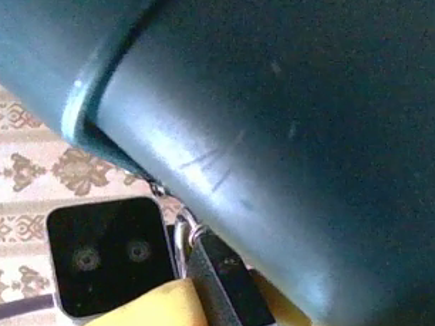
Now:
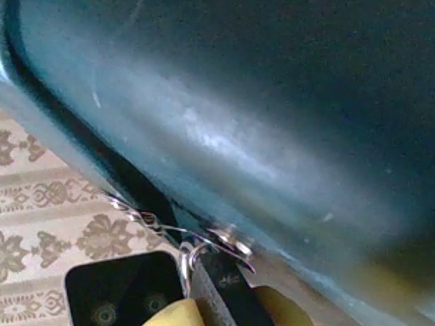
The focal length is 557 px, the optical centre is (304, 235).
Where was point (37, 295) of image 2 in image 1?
[8, 219]
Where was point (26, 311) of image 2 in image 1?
out of view
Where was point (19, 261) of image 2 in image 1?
out of view
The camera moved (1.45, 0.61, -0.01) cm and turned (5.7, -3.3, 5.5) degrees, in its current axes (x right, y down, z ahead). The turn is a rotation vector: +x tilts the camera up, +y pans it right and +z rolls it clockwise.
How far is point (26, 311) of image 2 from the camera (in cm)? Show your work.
In image 1: out of view, so can't triangulate
Depth by eye ≈ 70.5 cm
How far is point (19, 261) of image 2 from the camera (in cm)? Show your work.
In image 1: out of view, so can't triangulate
Depth by eye ≈ 71.2 cm
